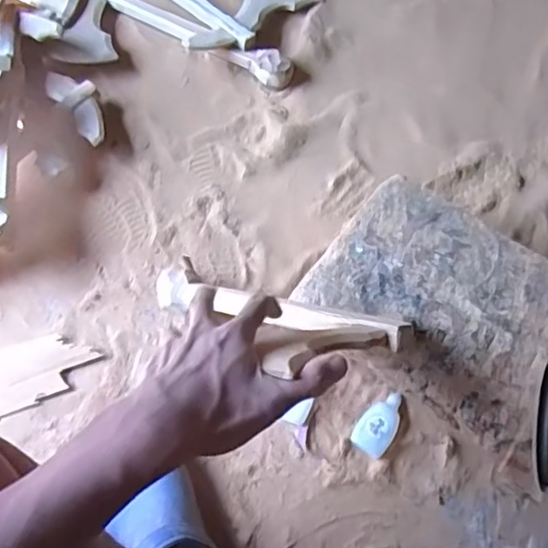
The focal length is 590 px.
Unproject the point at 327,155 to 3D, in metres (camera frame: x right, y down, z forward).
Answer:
(0.080, -0.176, 0.860)

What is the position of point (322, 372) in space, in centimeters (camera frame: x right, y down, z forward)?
(3.4, 6.6, 40.5)

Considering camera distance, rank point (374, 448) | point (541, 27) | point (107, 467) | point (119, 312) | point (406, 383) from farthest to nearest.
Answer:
point (541, 27) > point (119, 312) > point (374, 448) > point (406, 383) > point (107, 467)

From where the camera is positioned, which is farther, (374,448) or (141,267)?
(141,267)

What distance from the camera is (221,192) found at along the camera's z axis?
86.0 cm

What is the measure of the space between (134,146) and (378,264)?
437 millimetres

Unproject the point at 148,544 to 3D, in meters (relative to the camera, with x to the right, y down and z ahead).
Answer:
(-0.127, 0.276, 0.630)

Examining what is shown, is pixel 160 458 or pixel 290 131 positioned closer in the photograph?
pixel 160 458

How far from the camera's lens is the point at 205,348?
413 mm

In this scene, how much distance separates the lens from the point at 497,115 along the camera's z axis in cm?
86.0

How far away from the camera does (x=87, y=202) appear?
0.84m

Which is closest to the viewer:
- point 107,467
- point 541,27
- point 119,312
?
point 107,467

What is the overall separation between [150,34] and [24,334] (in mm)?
496

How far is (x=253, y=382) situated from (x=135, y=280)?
464 mm

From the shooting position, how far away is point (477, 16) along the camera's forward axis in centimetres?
92.1

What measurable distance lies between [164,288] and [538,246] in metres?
0.51

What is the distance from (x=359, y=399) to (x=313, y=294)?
0.18 meters

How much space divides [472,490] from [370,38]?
0.67m

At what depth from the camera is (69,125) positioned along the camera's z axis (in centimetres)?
83.8

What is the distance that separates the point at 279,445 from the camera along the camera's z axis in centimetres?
73.8

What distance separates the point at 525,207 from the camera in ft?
2.67

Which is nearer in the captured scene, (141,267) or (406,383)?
(406,383)

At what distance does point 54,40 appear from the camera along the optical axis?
0.86 meters
